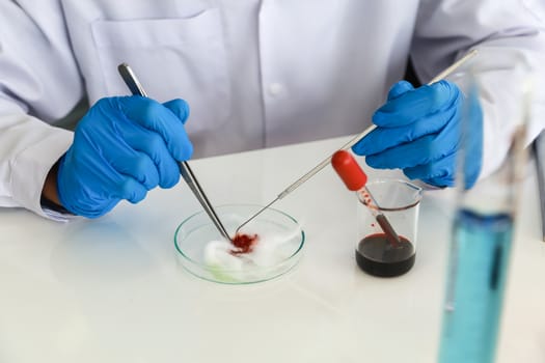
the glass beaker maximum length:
6.7 centimetres.
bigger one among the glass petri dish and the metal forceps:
The metal forceps.
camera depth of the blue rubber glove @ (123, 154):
71.0 centimetres.
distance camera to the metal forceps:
72.7 centimetres.
